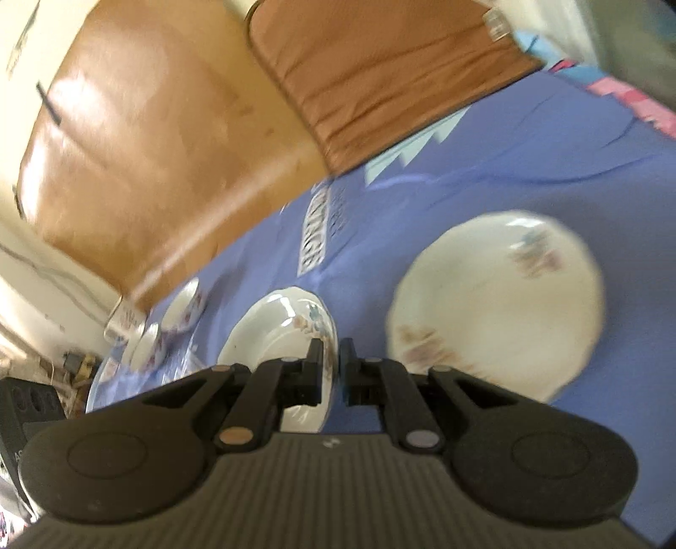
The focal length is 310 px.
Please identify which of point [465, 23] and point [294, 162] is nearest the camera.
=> point [465, 23]
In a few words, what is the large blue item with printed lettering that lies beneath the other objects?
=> A blue tablecloth
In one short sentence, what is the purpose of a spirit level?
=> A spirit level is used to check whether a surface is horizontal or vertical.
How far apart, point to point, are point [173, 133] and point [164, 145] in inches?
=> 1.2
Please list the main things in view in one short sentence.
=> The view contains white floral plates, small bowls, a mug, a blue tablecloth, brown seat backs and a black gripper.
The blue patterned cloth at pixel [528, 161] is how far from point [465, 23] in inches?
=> 11.7
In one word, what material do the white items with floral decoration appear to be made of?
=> Ceramic
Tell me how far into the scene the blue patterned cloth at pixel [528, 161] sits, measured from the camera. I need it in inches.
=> 7.8
